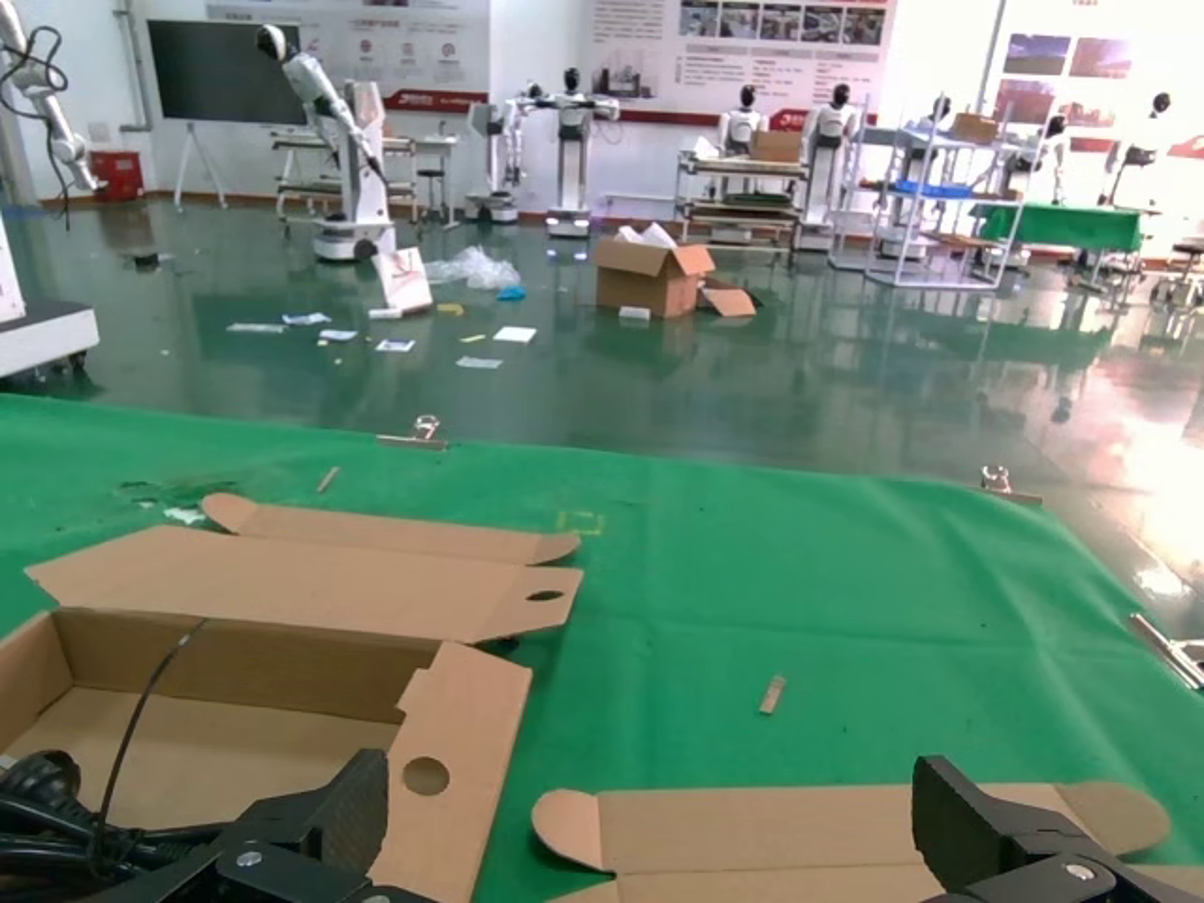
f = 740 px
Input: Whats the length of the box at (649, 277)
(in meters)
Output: Around 0.56 meters, longest side.
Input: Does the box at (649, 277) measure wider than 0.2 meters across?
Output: yes
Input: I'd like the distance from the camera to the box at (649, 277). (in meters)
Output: About 4.03 meters.
